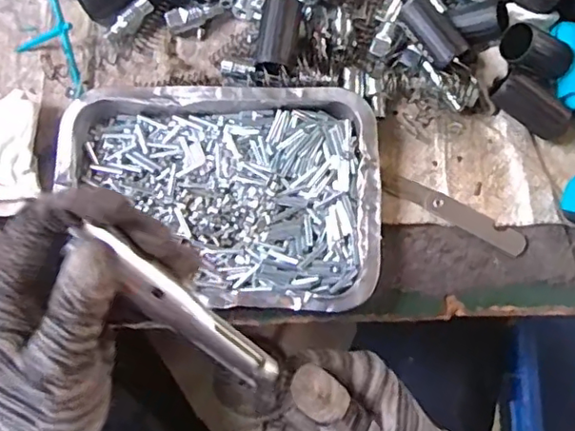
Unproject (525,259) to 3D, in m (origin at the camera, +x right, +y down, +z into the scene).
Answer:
(0.196, 0.036, 0.466)

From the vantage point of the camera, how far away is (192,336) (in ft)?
0.957

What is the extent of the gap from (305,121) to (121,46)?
7.42 inches

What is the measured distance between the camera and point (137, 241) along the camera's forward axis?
0.270 meters

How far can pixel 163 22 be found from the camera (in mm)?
528

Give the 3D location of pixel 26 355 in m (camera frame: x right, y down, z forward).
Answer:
(-0.112, 0.060, 0.251)

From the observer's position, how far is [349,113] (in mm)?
476

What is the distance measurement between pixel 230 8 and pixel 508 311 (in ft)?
1.188

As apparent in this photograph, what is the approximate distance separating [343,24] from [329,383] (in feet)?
1.099

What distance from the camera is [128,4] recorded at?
52.6 cm

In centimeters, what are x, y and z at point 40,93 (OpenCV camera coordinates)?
(-22.4, -11.1, 52.5)

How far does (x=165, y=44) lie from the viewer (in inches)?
20.71

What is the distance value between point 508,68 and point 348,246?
211mm

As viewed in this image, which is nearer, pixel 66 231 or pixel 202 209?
pixel 66 231

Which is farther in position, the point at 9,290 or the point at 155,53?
the point at 155,53

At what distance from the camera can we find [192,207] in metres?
0.483

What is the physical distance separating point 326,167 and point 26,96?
0.865 feet

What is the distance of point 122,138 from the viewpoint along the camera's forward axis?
19.44 inches

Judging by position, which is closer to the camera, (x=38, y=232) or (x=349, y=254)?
(x=38, y=232)

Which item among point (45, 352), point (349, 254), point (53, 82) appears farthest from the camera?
point (53, 82)

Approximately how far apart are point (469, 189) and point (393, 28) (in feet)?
0.514

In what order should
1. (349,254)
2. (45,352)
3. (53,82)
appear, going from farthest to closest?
(53,82)
(349,254)
(45,352)

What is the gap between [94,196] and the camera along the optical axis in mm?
260
